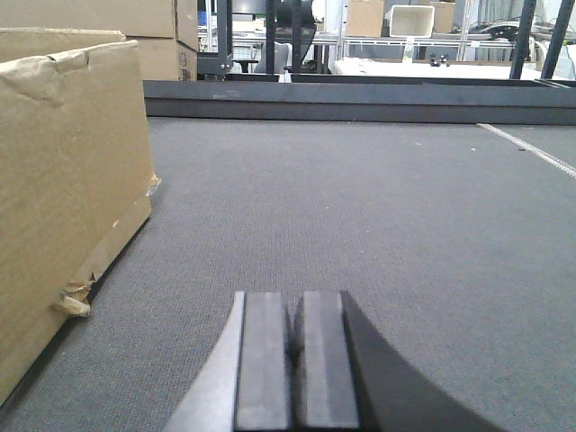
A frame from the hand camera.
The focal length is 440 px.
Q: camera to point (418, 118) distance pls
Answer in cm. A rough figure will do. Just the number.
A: 97
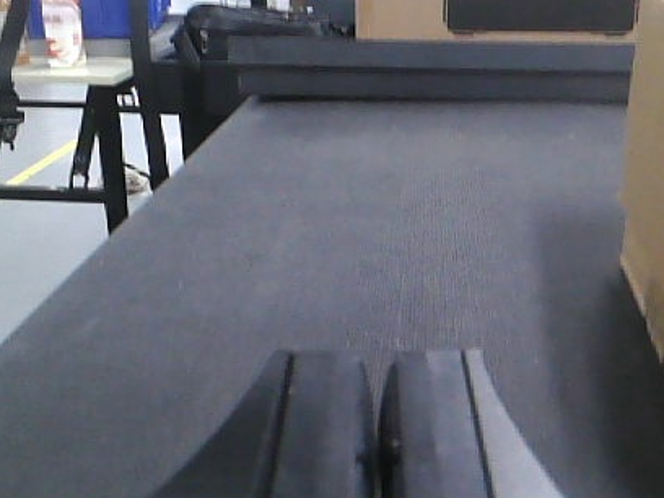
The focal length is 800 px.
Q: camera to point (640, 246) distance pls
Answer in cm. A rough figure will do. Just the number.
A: 51
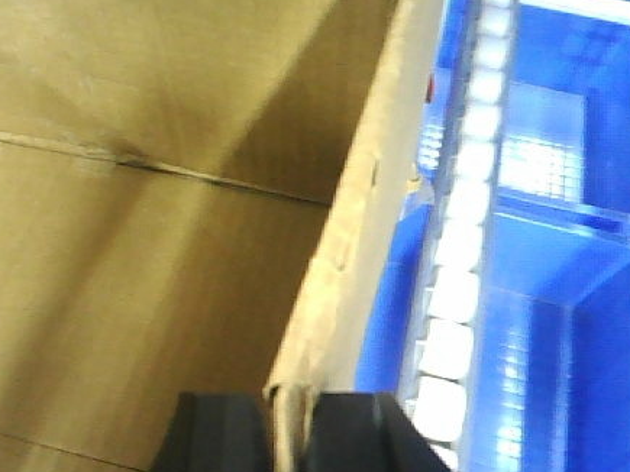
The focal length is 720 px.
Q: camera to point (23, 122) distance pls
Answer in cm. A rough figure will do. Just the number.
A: 37
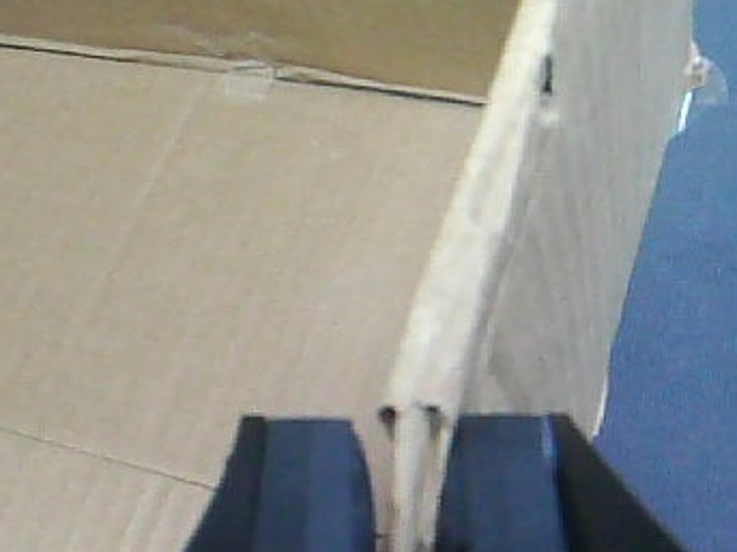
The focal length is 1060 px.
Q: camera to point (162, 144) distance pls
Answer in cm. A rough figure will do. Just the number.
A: 37
